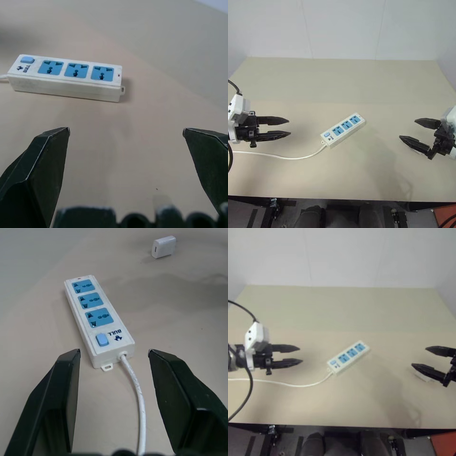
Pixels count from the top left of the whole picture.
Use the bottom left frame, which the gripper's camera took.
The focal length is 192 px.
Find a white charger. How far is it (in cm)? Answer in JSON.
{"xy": [163, 247], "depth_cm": 39.1}
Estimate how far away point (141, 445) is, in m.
0.18
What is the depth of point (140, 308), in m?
0.31
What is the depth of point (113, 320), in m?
0.25
